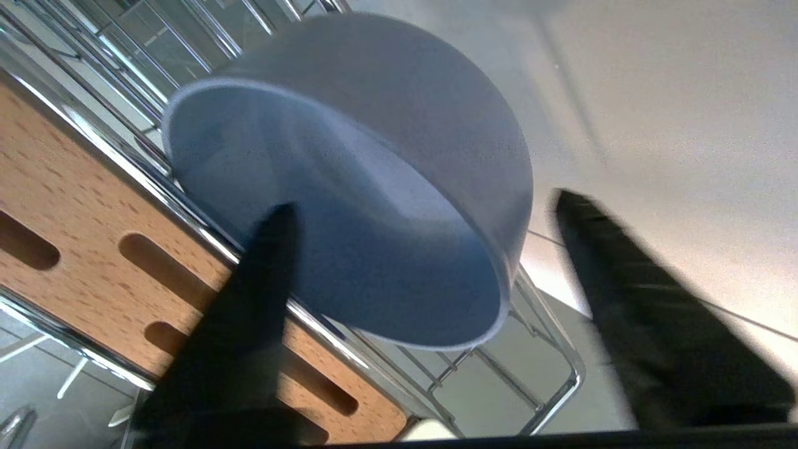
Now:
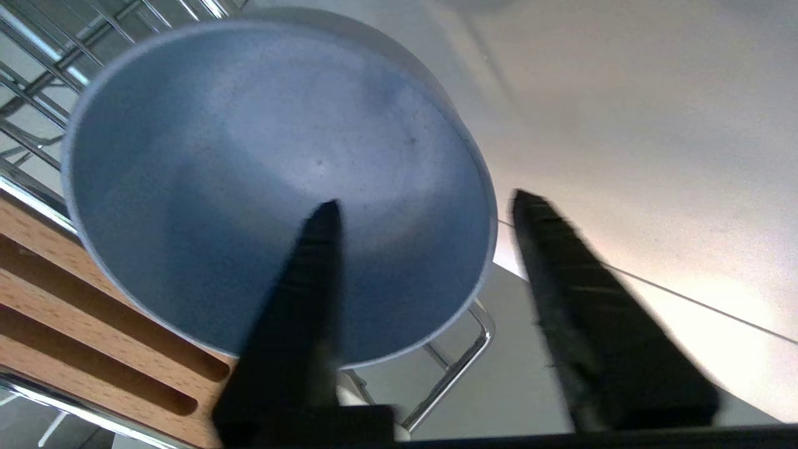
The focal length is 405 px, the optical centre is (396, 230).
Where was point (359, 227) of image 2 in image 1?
[433, 232]
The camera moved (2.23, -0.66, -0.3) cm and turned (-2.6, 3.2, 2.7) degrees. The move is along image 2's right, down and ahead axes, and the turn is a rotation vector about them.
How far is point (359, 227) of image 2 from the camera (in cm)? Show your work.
Same point in image 1: (433, 232)
Lens distortion: small
With the camera's turn undone = (433, 232) rotated by (2.6, -3.2, -2.7) degrees = (410, 212)
Parallax in x = 410 - 359 = 51 px
Pixels from centre = 410 - 396 = 14 px
Depth = (focal length · move right - pixels from centre · move ahead) / parallax = (405 · 2.23 - 14 · (-0.3)) / 51 = (903.15 - (-4.2)) / 51 = 907.35 / 51 = 17.8 cm
